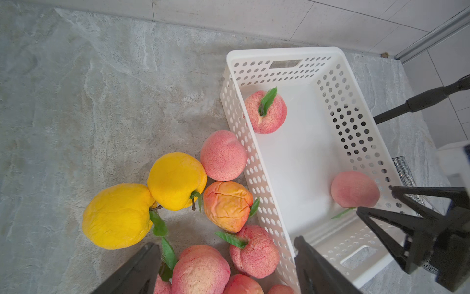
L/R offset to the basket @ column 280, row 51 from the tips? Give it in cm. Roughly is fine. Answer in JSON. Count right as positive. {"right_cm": 8}
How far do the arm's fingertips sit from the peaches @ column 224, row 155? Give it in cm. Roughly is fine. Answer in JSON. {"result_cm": 13}
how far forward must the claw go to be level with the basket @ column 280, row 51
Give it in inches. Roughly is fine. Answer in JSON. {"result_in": 9}
